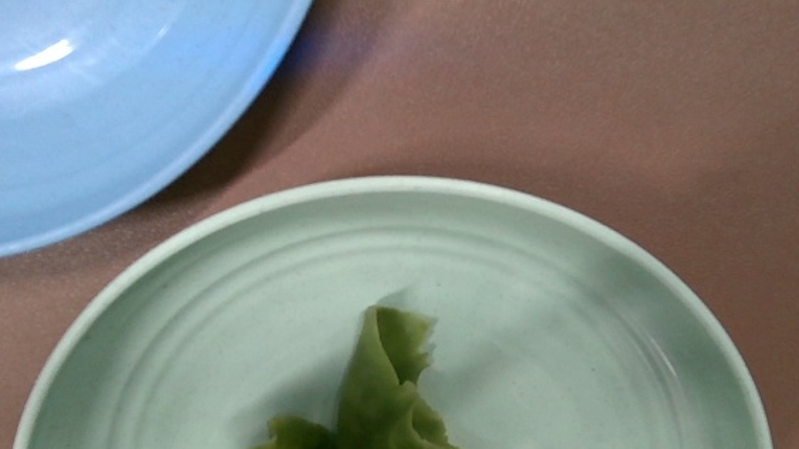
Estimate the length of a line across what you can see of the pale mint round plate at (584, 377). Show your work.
True size ≈ 17.2 cm
Opposite edges: (49, 361), (770, 438)
Size in the image = √((770 − 49)² + (438 − 361)²) = 725 px
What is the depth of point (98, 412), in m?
0.141
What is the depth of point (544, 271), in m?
0.134
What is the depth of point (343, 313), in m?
0.145
